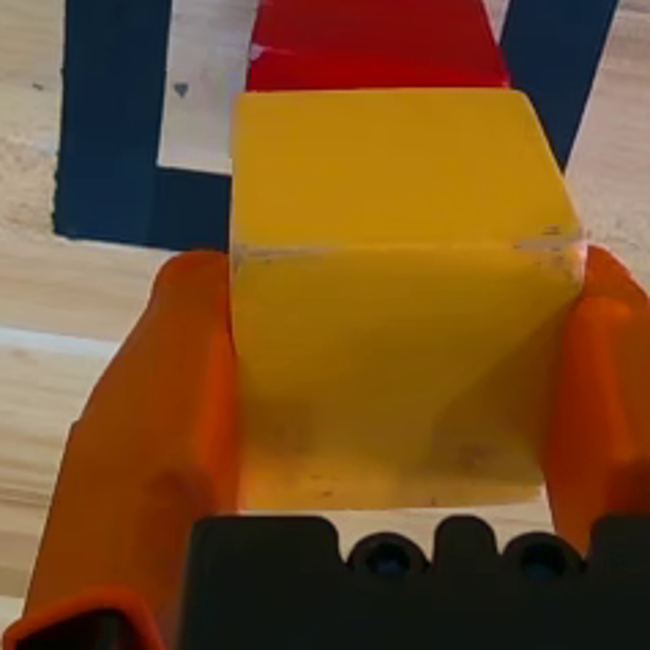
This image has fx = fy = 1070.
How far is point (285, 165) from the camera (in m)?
0.133
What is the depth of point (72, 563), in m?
0.094
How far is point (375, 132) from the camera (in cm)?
14.0
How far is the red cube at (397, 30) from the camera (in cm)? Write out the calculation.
Real size ≈ 4.2 cm
Edges: (252, 30), (492, 30)
Size in pixels = 492 - 252 = 240 px
Distance = focal length · real size / size in pixels = 1070 · 4.2 / 240 = 18.7 cm
